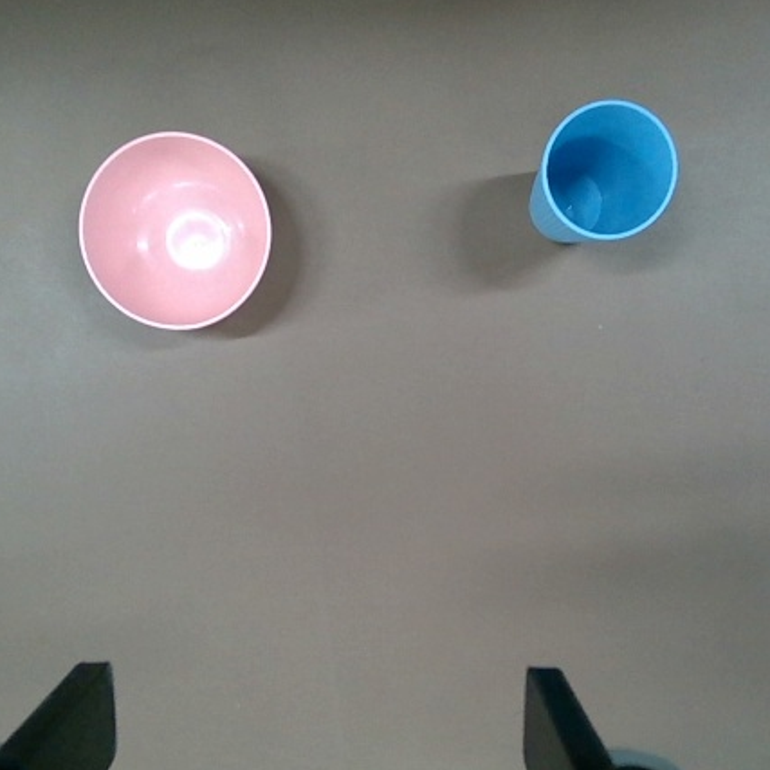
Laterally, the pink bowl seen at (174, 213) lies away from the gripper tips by 5.3 inches left.
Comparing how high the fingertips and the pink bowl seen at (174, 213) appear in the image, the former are lower.
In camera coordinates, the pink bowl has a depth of 20.6 inches.
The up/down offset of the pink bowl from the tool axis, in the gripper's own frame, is 7.0 inches up.
